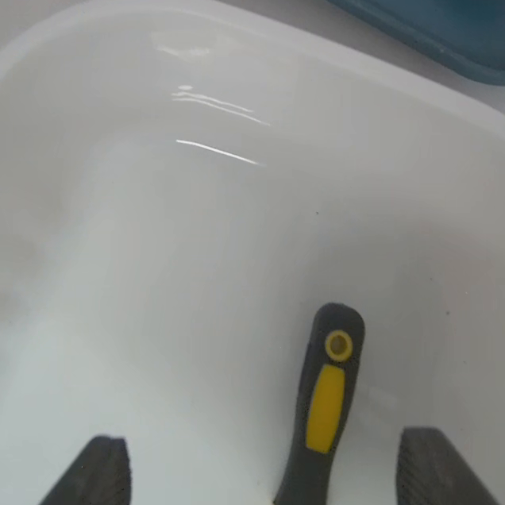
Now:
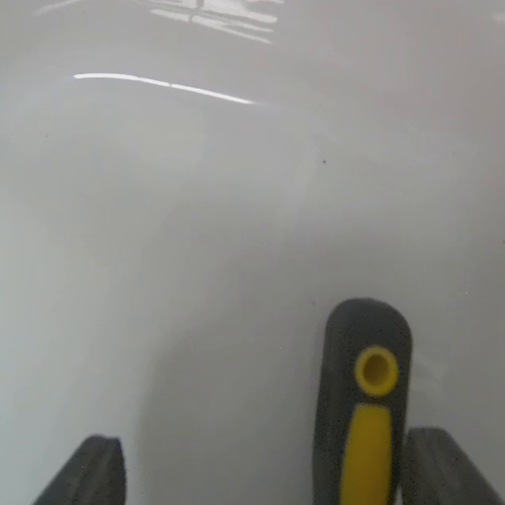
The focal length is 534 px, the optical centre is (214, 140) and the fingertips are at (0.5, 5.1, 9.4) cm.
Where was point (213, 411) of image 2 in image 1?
[236, 362]
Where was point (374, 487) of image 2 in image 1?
[330, 418]
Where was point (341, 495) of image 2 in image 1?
[308, 419]
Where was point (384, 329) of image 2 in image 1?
[347, 322]
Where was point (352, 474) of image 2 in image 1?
[317, 407]
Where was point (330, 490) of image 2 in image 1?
[302, 416]
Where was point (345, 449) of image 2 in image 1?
[314, 391]
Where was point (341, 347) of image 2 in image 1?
[318, 329]
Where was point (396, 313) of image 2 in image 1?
[357, 313]
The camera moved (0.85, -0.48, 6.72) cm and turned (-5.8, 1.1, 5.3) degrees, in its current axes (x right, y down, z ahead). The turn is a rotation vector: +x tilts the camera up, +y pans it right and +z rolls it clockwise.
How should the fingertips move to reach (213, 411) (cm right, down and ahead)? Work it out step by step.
Match in image 1: (236, 362)
Lens distortion: small
Corrected for the turn = (236, 362) rotated by (5.8, -1.1, -5.3) degrees = (242, 298)
Parallax in y = 298 - 411 = -113 px
Pixels from centre = 298 - 140 = 158 px
Depth = (focal length * move down - pixels from centre * move ahead) / parallax = (534 * (-0.48) - 158 * 6.72) / (-113) = (-256.32 - 1061.76) / (-113) = -1318.08 / (-113) = 11.7 cm
Right of the camera ≈ -0.1 cm
Down from the camera ≈ 5.6 cm
Offset = (right, down, depth) - fingertips = (-0.1, 5.6, 11.7) - (0.5, 5.1, 9.4) = (-0.6, 0.5, 2.3) cm
Between the fingers? no
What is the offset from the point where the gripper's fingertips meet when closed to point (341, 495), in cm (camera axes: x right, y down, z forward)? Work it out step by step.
Match in image 1: (308, 419)
Lens distortion: small
Corrected for the turn = (308, 419) rotated by (5.8, -1.1, -5.3) degrees = (315, 344)
Parallax in y = 344 - 495 = -151 px
Pixels from centre = 344 - 140 = 204 px
Depth = (focal length * move down - pixels from centre * move ahead) / parallax = (534 * (-0.48) - 204 * 6.72) / (-151) = (-256.32 - 1370.88) / (-151) = -1627.2 / (-151) = 10.8 cm
Right of the camera ≈ 2.5 cm
Down from the camera ≈ 6.7 cm
Offset = (right, down, depth) - fingertips = (2.5, 6.7, 10.8) - (0.5, 5.1, 9.4) = (2.0, 1.6, 1.4) cm
Between the fingers? no
